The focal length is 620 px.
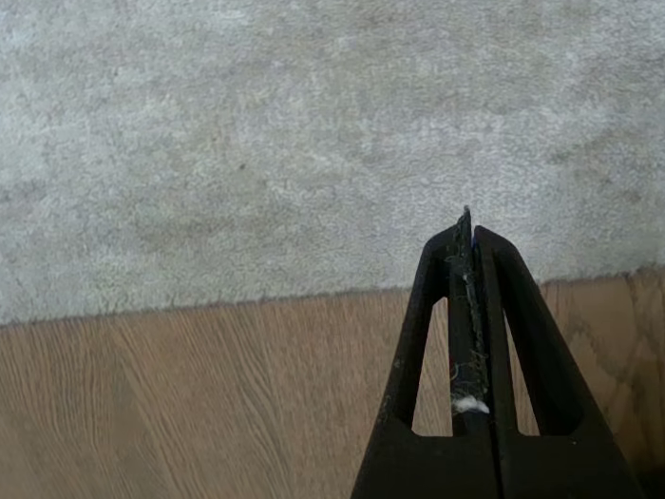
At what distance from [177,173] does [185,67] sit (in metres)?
0.078

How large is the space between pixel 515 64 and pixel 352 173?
0.452ft

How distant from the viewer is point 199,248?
0.499m

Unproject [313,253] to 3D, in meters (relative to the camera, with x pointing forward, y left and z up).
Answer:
(0.486, 0.013, -0.004)

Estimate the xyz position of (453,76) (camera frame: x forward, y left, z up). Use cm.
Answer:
(42.1, -8.4, 11.8)

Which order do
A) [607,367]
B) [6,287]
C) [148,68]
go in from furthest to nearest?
1. [6,287]
2. [607,367]
3. [148,68]

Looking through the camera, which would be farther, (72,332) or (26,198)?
(72,332)

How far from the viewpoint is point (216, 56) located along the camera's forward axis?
44.2 cm

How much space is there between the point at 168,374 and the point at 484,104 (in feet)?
1.167

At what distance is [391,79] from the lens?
0.429 metres

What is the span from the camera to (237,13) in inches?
16.94

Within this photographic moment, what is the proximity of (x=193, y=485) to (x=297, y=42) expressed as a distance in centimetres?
42.8

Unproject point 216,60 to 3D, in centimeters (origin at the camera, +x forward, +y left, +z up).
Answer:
(44.4, 7.8, 12.9)

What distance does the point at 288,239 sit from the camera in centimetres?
48.4

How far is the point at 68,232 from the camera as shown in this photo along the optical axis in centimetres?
51.4

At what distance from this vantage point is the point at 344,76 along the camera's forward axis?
1.422ft

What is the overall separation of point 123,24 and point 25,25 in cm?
6.8

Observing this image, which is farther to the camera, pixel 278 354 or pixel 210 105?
pixel 278 354

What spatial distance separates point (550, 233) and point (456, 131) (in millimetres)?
104

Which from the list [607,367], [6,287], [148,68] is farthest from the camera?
[6,287]

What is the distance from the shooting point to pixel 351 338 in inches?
20.45

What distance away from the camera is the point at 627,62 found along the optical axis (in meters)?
0.395

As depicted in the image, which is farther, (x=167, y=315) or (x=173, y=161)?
(x=167, y=315)
